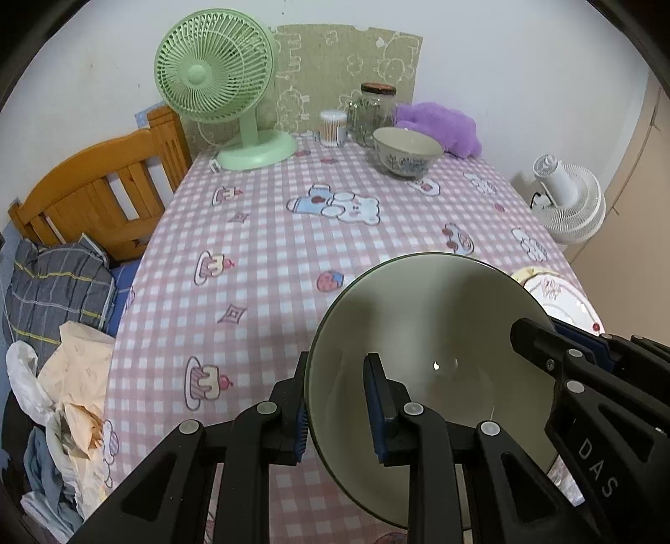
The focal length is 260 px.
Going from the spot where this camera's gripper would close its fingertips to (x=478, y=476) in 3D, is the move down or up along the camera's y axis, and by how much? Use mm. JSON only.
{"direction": "down", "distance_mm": 16}

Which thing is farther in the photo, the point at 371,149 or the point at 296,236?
the point at 371,149

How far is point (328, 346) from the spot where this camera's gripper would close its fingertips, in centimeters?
3.4

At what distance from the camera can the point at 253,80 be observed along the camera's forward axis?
0.261 meters

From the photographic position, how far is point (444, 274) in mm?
117

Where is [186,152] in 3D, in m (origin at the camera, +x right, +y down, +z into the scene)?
(-0.374, -0.345, 0.485)

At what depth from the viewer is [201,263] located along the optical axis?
0.290 metres

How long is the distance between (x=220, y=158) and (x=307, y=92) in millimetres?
244

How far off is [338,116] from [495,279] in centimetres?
46.9

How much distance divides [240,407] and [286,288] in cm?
13.3

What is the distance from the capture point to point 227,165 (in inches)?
16.43

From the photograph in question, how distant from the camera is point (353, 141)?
499mm

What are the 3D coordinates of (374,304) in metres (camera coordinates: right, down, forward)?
(0.017, 0.005, 0.115)

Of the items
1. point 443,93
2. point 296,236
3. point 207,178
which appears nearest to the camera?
point 296,236

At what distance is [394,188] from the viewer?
0.393m

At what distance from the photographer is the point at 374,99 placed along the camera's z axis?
390 millimetres

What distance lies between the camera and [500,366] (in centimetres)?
11.9

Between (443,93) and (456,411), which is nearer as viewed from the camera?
(456,411)

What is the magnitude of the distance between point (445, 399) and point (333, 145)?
0.504 meters

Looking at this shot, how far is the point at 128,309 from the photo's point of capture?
24.5cm

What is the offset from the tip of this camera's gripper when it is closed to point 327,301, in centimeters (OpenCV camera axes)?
(-1.1, -2.6, 13.8)

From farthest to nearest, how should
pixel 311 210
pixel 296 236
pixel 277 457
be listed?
pixel 311 210 → pixel 296 236 → pixel 277 457

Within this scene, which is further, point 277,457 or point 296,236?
point 296,236

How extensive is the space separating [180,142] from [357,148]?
42.0 centimetres

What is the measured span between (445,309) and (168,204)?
0.786 metres

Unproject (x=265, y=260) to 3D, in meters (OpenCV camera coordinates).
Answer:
(-0.085, -0.037, 0.295)

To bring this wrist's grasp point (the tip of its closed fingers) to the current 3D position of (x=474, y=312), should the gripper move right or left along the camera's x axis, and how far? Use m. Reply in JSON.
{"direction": "right", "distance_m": 0.072}
